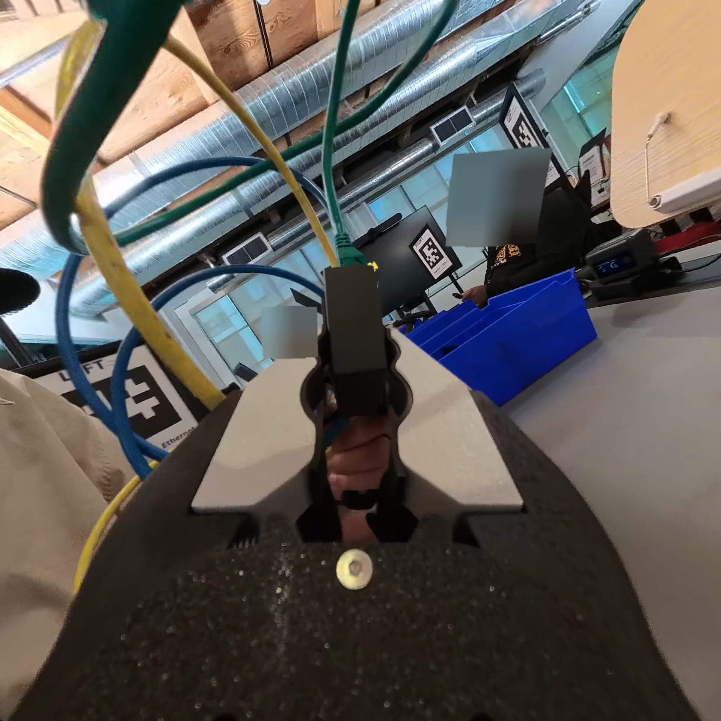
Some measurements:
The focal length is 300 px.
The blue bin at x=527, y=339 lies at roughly 0.403 m from the camera.
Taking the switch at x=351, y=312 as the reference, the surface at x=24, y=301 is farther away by 1.286 m.
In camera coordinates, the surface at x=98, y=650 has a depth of 0.044 m.
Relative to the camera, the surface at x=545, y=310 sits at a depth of 0.403 m.
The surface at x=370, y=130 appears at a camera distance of 3.387 m.
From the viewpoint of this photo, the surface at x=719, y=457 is 0.186 m away.
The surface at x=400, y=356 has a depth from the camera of 0.111 m.
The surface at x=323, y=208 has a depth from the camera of 4.543 m.
